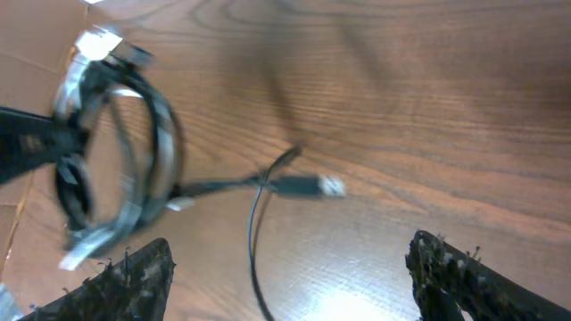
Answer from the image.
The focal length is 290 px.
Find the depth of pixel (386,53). 12 in
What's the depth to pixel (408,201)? 11 in
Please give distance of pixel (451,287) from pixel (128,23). 31 in
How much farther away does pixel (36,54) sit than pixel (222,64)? 12 in
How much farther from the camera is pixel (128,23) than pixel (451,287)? 23 in
